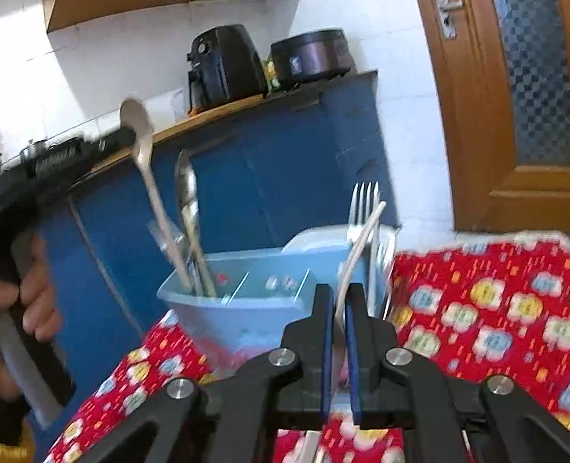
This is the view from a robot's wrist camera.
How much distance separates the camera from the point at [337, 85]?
110.4 centimetres.
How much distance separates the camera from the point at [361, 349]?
8.6 centimetres.
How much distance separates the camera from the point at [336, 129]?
114.3 centimetres.
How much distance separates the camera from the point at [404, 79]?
120.0 centimetres.
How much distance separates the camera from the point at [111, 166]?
59.5 centimetres.
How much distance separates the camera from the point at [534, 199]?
104.4 centimetres.
